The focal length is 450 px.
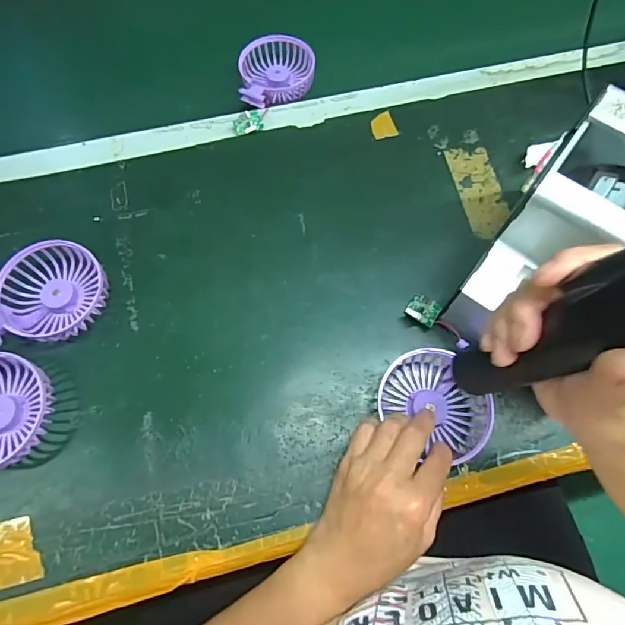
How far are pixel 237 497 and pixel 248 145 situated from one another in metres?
0.346

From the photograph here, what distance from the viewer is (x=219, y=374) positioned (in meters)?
0.405

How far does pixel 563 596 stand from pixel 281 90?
0.513m

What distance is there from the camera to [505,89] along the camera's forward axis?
0.497 metres

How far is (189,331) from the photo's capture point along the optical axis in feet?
1.366

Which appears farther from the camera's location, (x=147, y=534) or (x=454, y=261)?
(x=454, y=261)

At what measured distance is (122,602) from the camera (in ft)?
1.158

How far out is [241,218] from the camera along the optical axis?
17.97 inches

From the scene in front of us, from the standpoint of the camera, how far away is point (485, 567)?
12.30 inches

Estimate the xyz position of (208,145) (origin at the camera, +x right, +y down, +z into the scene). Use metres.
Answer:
(-0.112, -0.184, 0.480)

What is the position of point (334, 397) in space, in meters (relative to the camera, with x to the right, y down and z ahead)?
(0.019, 0.071, 0.399)

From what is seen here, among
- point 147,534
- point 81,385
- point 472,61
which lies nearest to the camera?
point 147,534

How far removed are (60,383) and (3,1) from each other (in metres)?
0.619

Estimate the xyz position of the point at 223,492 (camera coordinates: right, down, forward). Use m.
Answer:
(-0.070, 0.140, 0.375)

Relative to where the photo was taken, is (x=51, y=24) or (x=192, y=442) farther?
(x=51, y=24)

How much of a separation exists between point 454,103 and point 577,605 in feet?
1.512

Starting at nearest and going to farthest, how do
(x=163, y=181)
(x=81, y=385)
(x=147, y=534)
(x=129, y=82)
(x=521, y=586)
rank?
(x=521, y=586), (x=147, y=534), (x=81, y=385), (x=163, y=181), (x=129, y=82)

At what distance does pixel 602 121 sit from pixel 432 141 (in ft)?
0.630

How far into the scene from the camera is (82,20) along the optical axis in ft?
2.249

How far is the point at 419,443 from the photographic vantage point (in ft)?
1.076

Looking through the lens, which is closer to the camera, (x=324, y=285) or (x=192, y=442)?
(x=192, y=442)

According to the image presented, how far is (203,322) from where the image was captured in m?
0.419

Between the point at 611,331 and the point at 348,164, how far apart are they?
33.4 centimetres
